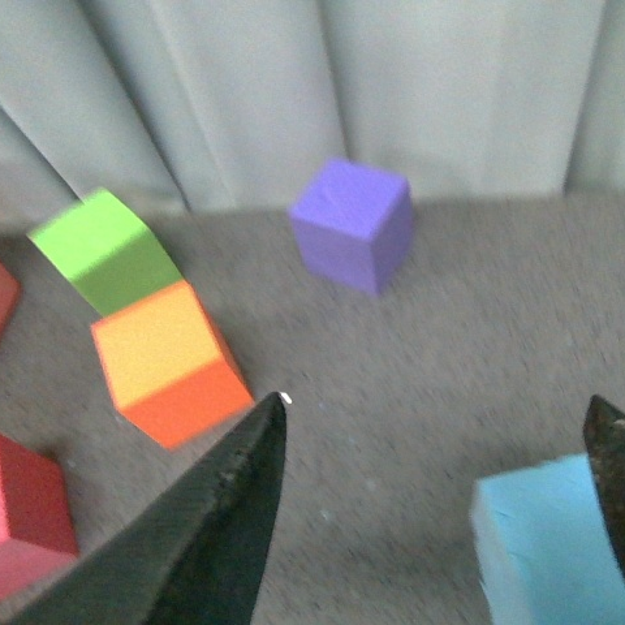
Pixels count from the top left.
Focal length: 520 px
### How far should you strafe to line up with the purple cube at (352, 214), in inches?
Left 1 in.

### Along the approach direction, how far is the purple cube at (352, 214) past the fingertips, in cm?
Approx. 25 cm.

